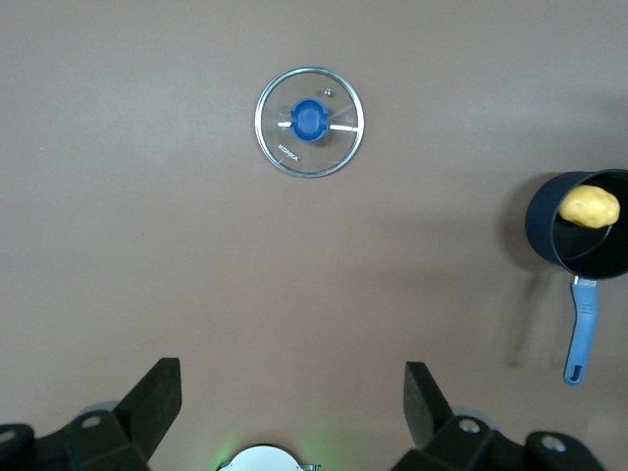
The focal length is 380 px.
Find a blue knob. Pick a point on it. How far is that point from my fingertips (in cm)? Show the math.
Where the fingertips would meet: pixel (293, 383), depth ≈ 16.4 cm
Blue knob: pixel (308, 113), depth ≈ 55.2 cm
Ahead = object depth - fingertip depth = 55.2 - 16.4 = 38.8 cm
Right of the fingertips ≈ -0.2 cm
Down from the fingertips ≈ -24.6 cm
Total distance = sqrt(ahead^2 + right^2 + down^2) = sqrt(38.8^2 + (-0.2)^2 + (-24.6)^2) = 45.9 cm
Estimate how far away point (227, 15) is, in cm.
57.5
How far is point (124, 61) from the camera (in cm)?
58.5
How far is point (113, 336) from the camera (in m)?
0.67
